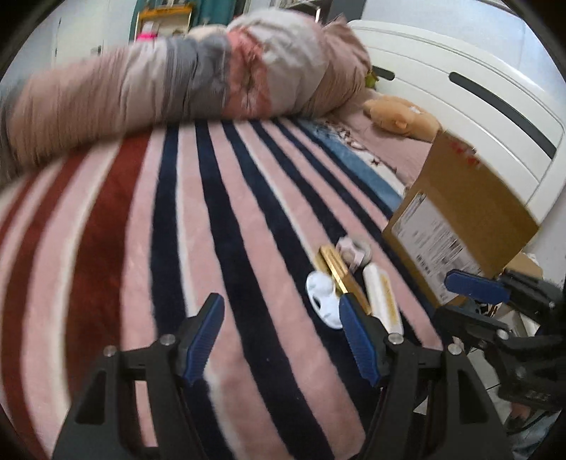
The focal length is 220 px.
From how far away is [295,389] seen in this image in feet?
0.473

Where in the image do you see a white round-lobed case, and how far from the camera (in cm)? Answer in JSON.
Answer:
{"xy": [324, 299], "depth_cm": 19.9}

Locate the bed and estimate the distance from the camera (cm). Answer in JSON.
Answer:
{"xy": [248, 198], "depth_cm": 29.1}

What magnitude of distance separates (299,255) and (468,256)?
0.196m

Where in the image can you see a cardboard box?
[471, 212]

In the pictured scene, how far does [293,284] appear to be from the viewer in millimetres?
214

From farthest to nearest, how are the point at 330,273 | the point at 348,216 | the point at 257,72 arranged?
the point at 257,72 > the point at 348,216 > the point at 330,273

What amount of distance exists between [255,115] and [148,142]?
28.1cm

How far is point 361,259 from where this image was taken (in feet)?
0.775

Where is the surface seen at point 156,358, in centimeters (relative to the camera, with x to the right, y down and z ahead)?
(-4.6, 4.3, 6.0)

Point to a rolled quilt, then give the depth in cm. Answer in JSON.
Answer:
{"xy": [212, 71], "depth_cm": 36.0}

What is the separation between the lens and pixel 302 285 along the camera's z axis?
216 millimetres

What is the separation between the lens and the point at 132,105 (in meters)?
0.306

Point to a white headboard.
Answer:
[460, 106]

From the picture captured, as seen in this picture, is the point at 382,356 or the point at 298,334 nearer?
the point at 382,356

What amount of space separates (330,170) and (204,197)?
0.248m

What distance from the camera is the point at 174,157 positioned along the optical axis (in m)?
0.336

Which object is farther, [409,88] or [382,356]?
[409,88]

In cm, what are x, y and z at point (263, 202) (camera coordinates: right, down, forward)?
(-2.6, -5.0, 29.0)

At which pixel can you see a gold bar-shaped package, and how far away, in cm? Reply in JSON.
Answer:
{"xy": [341, 274], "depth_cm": 21.7}

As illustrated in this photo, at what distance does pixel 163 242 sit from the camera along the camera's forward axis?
21.1 cm

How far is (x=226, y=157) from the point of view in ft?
1.180

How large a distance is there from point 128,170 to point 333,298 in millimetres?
366
